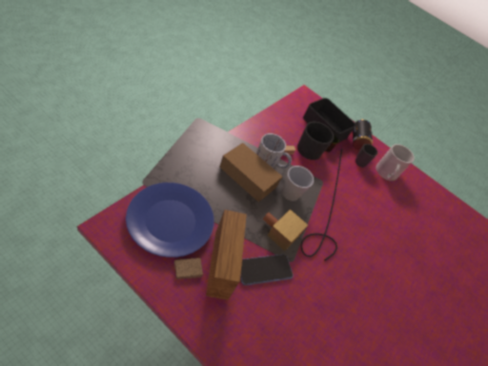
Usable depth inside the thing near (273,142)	9.8 cm
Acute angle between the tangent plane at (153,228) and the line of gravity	89°
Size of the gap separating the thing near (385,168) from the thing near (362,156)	3.5 cm
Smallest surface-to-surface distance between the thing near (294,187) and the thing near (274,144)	3.8 cm
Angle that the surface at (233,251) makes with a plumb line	90°
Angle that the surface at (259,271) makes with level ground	0°
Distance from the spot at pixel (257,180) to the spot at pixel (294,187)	11.6 cm
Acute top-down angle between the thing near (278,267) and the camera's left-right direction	14°
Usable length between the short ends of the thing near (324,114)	17.0 cm
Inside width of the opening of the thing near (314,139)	10.1 cm
